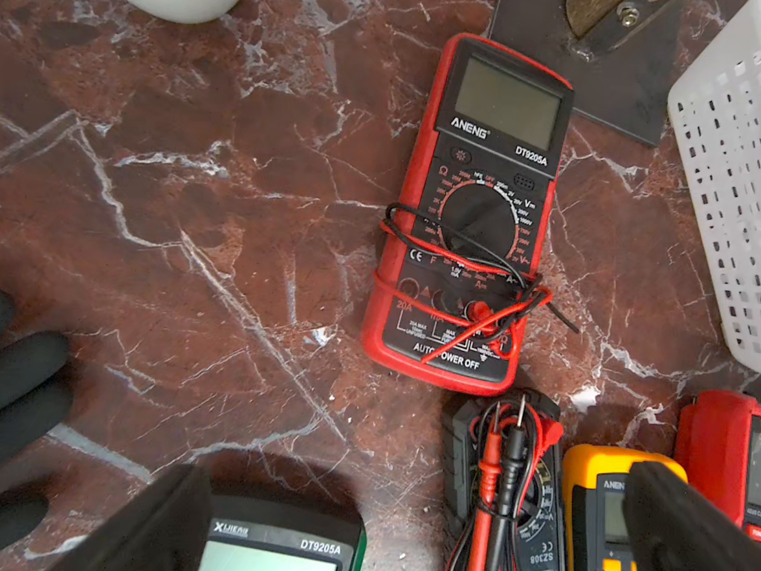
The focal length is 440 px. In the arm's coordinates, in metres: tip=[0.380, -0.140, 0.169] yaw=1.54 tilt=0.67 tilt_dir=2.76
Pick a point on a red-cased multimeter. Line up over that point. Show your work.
Red-cased multimeter: pixel (469, 215)
Where the gripper would land: (342, 377)
Offset right in the image: about 0.063 m
Offset up in the image: about 0.083 m
Image right, in the arm's axes = (cos(yaw), sin(yaw)) = (cos(1.54), sin(1.54)) = (0.031, 1.000)
Image up, in the arm's axes = (-sin(yaw), cos(yaw)) = (-1.000, 0.031)
Move = offset right * image right + offset up * image up = 0.063 * (0.031, 1.000) + 0.083 * (-1.000, 0.031) = (-0.081, 0.066) m
New position = tip + move = (0.380, -0.140) + (-0.081, 0.066) = (0.299, -0.074) m
Length of the move = sqrt((-0.081)^2 + 0.066^2) = 0.104 m
Already lined up (within 0.02 m)? 0.104 >= 0.02, so no
